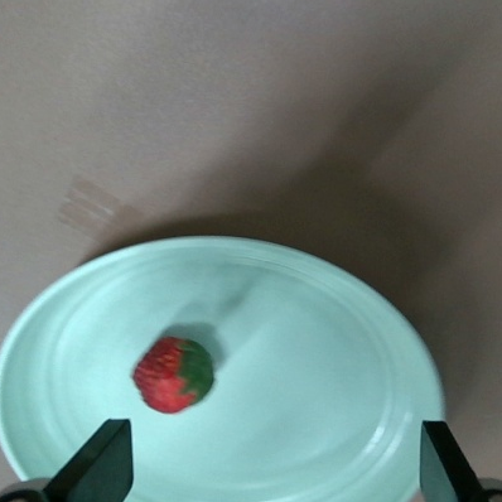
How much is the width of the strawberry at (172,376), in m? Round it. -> 0.03 metres
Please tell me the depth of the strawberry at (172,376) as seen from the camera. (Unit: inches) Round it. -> 8 inches
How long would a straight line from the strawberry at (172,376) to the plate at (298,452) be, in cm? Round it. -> 9 centimetres
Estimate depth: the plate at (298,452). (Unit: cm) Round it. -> 25 centimetres
